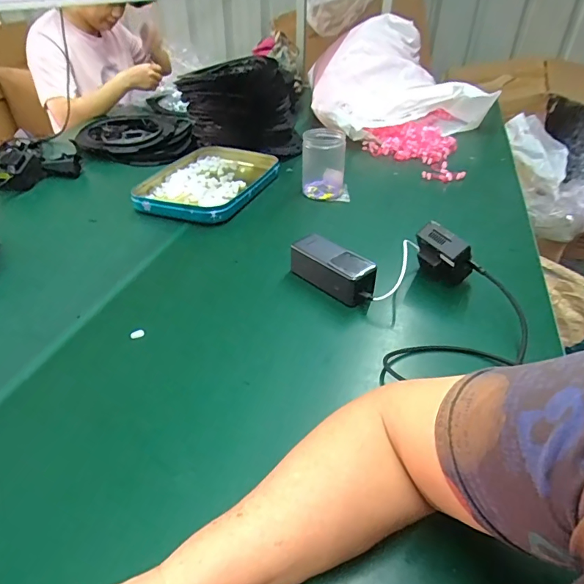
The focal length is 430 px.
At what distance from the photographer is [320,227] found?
2.729 ft

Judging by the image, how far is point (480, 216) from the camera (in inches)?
34.72

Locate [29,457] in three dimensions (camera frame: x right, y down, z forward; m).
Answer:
(-0.254, 0.160, 0.414)

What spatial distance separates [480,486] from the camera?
0.272 meters

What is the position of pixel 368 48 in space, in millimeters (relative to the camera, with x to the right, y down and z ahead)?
(267, -847, 1492)

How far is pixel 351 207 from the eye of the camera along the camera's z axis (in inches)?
36.27

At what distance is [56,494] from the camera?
15.19 inches

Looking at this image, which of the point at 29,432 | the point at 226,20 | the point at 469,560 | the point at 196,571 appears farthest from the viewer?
the point at 226,20

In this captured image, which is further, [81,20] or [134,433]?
[81,20]

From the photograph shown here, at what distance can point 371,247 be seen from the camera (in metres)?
0.823

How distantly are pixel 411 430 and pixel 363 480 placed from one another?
0.175 feet

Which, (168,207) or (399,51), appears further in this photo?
(399,51)

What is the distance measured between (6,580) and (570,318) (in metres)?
0.948

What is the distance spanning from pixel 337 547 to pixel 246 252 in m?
0.520

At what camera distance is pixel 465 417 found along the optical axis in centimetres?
28.6

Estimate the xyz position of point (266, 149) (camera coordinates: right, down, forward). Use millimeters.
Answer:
(-66, -371, 1113)

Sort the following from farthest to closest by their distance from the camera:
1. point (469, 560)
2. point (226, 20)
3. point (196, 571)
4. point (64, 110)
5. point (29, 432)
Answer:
point (226, 20) > point (64, 110) > point (29, 432) > point (469, 560) > point (196, 571)

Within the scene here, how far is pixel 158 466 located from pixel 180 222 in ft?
1.700

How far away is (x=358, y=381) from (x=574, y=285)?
60.6cm

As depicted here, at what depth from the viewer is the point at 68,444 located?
0.422 metres

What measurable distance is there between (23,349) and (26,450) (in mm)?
179

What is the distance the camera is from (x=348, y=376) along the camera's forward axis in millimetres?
510

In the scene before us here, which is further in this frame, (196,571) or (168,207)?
(168,207)
